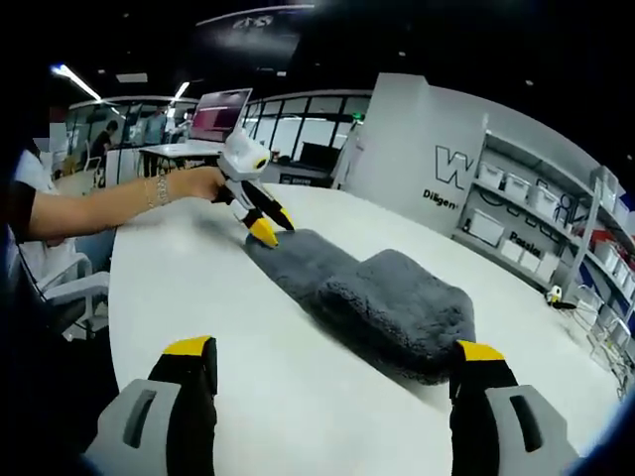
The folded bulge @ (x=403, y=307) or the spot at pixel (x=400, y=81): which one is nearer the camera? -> the folded bulge @ (x=403, y=307)
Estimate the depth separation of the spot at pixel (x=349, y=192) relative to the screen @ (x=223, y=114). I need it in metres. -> around 2.40 m
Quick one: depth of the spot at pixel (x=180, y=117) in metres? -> around 4.29 m
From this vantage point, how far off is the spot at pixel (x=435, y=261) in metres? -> around 0.55 m
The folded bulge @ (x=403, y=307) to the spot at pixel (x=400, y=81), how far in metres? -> around 3.30 m
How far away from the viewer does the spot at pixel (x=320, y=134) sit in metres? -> around 3.98 m
